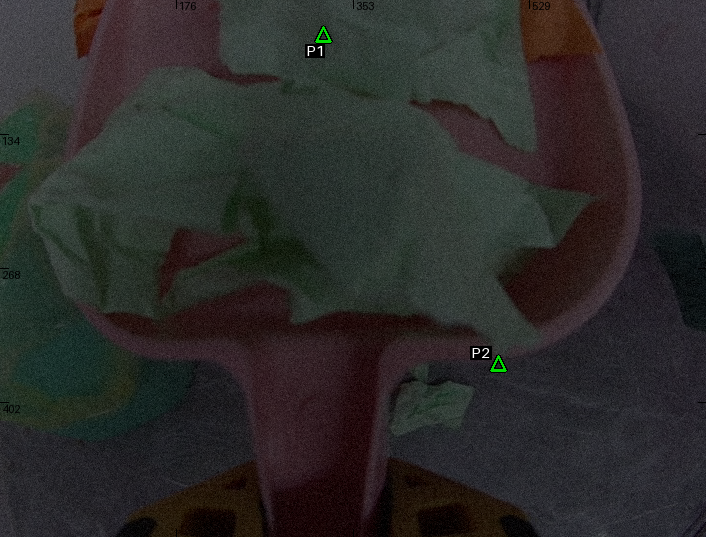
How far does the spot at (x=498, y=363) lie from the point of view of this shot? Depth: 35.6 cm.
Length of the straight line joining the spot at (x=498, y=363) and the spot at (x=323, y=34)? My estimate is 33.9 cm.
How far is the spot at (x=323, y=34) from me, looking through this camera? Roughly 8.0 cm.
